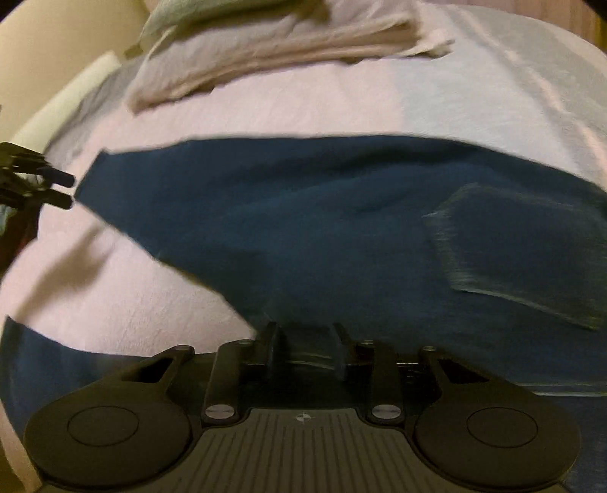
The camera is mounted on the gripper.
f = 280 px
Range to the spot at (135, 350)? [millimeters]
Depth: 182 millimeters.
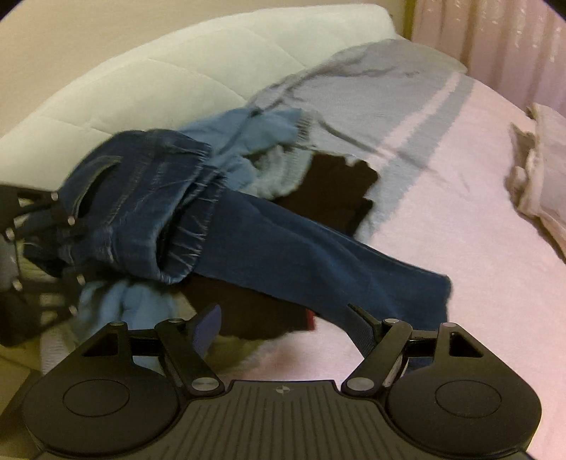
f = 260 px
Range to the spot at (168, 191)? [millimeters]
Depth: 285 millimeters.
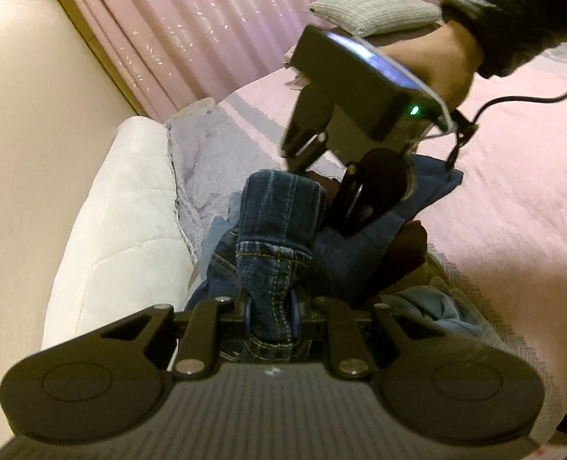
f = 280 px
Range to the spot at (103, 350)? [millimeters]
Depth: 59 millimeters.
